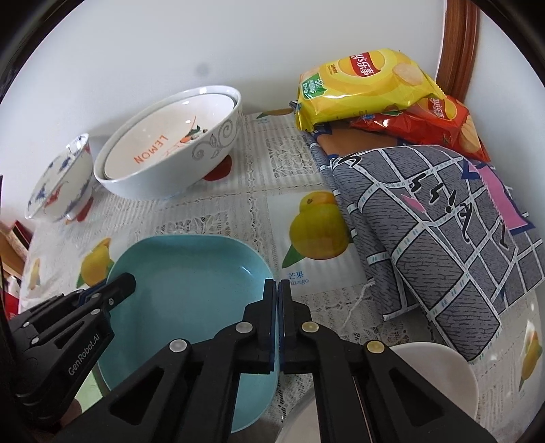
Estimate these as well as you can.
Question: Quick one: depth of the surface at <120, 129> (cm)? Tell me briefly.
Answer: 21.2 centimetres, roughly.

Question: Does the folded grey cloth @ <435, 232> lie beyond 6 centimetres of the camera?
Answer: Yes

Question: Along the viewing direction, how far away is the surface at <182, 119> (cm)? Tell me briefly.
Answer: It's roughly 25.5 centimetres from the lens.

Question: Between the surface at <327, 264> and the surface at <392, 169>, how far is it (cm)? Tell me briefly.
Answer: Roughly 9.9 centimetres.

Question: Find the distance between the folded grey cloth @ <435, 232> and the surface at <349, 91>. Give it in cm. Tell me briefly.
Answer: Roughly 17.4 centimetres in a straight line.

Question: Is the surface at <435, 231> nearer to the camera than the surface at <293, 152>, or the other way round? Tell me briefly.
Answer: The surface at <435, 231> sits closer.

